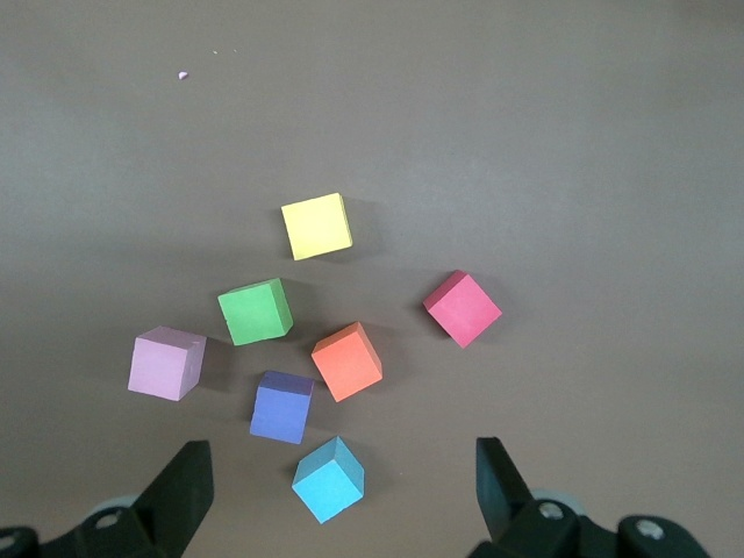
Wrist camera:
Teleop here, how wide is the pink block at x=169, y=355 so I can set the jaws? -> Roughly 3.1 in.
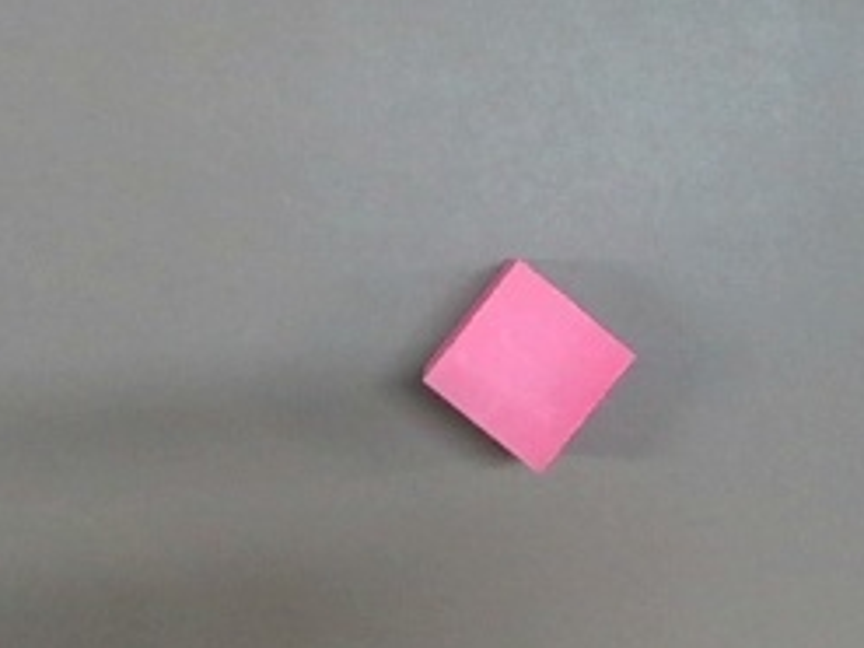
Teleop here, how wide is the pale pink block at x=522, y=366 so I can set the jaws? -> Roughly 2.4 in.
